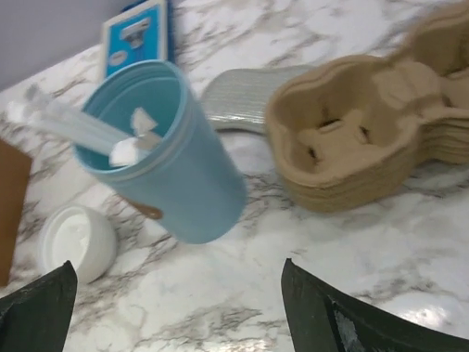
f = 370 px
Measured at the fingertips, my distance to the light-blue mug at (186,186) is 16.0 cm.
